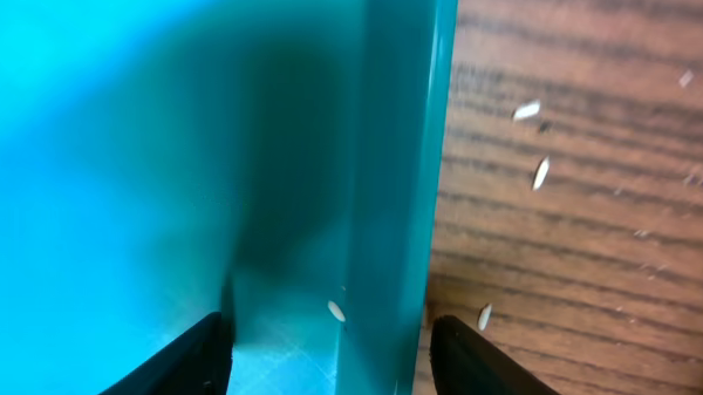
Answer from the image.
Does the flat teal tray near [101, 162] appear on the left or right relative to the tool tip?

Left.

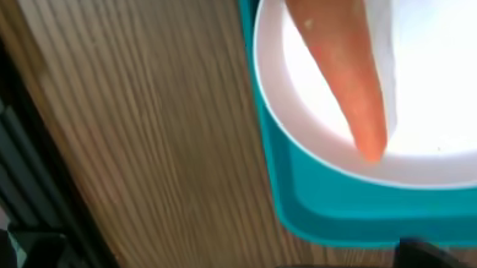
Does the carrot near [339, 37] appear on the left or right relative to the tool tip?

Right.

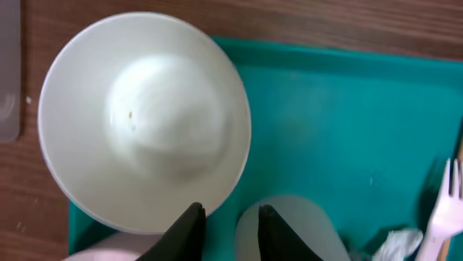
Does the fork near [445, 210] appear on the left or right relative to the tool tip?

Right.

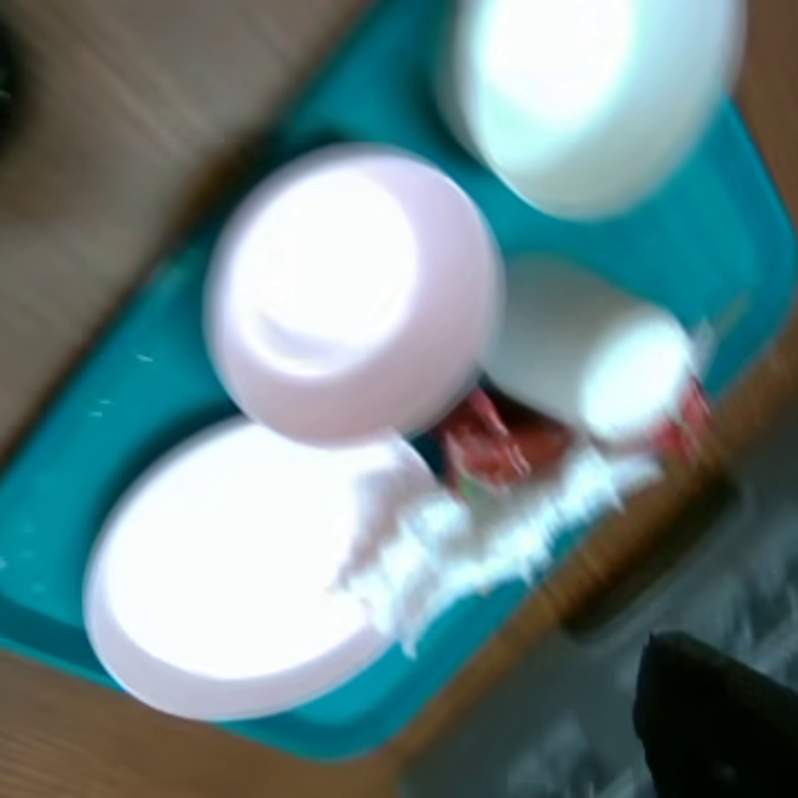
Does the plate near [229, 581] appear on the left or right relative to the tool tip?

Left.

